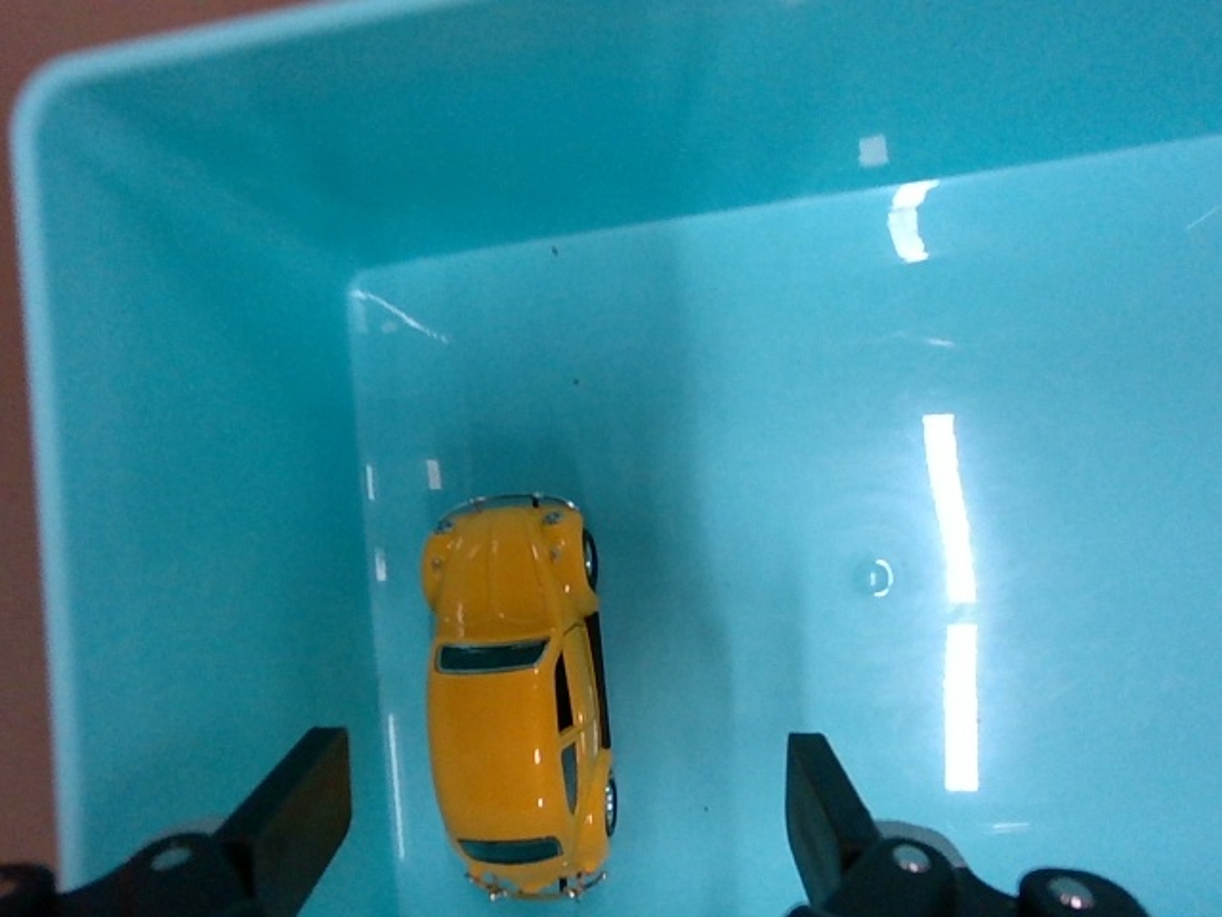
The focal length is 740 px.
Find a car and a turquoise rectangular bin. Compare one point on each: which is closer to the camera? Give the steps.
Car: at (520, 726), depth ≈ 17.0 cm
Turquoise rectangular bin: at (829, 291), depth ≈ 20.4 cm
Depths: 17.0 < 20.4
Closer to the camera: car
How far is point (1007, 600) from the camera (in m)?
0.20
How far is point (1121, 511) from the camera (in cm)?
19.3
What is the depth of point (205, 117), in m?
0.15
